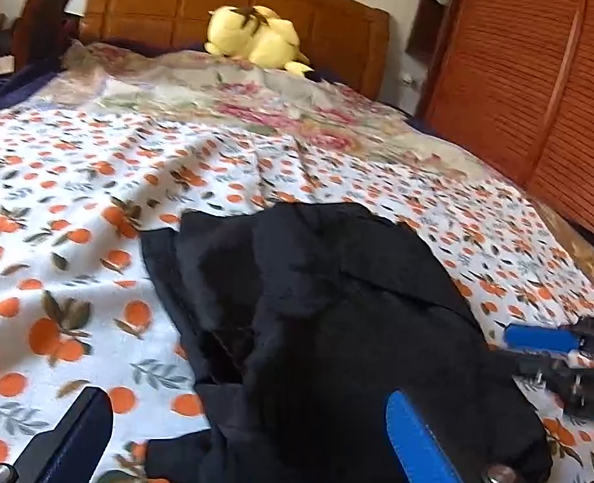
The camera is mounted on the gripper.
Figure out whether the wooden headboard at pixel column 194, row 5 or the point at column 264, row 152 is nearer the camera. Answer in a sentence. It's the point at column 264, row 152.
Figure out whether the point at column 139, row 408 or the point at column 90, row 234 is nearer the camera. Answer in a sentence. It's the point at column 139, row 408.
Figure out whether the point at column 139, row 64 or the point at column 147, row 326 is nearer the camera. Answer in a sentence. It's the point at column 147, row 326.
